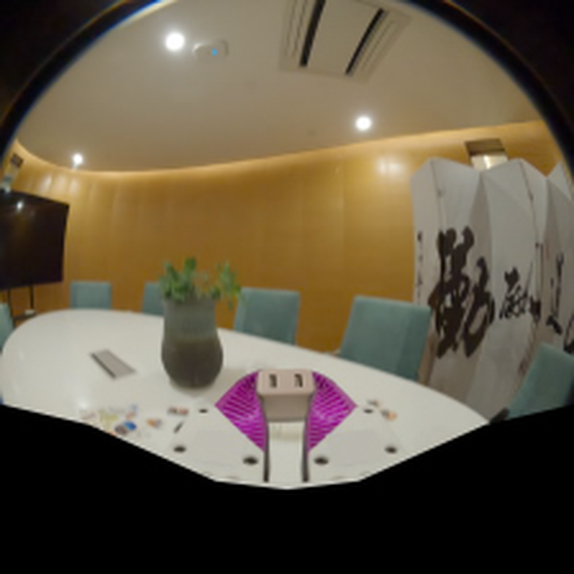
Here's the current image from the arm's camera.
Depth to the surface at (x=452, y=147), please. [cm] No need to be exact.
155
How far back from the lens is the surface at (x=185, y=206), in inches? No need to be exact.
111
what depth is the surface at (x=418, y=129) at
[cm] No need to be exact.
158
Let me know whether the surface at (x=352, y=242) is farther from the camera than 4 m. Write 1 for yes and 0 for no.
0
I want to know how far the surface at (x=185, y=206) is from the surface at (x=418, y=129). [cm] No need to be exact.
314
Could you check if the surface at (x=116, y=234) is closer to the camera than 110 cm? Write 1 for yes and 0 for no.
0
